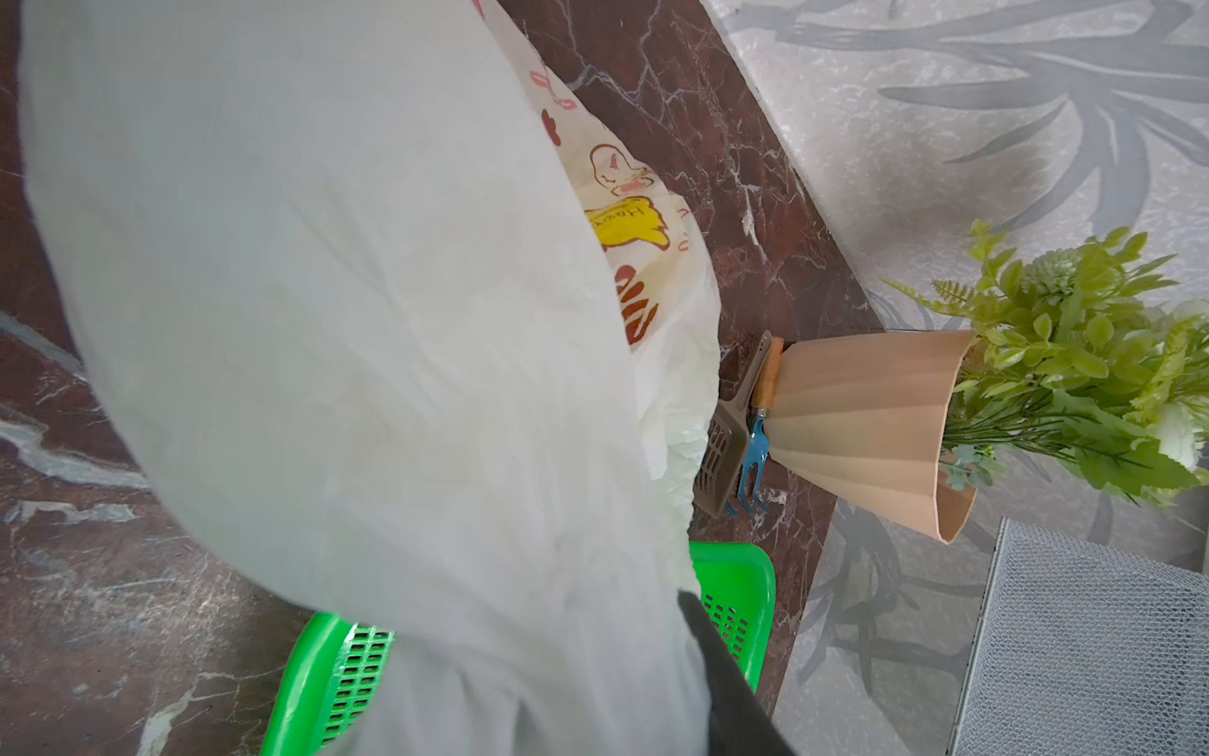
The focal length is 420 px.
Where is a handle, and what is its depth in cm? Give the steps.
Pixel: (766, 389)
Edges: (760, 410), (778, 337)
Apparent span = √((778 - 760)² + (410 - 337)²) = 75 px
Physical span ≈ 8.2 cm
Depth = focal length × physical span / apparent span = 420 × 8.2 / 75 = 45.9 cm
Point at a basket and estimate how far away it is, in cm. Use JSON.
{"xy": [337, 659], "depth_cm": 18.3}
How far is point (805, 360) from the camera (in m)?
0.491
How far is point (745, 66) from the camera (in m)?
0.454
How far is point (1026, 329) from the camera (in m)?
0.347
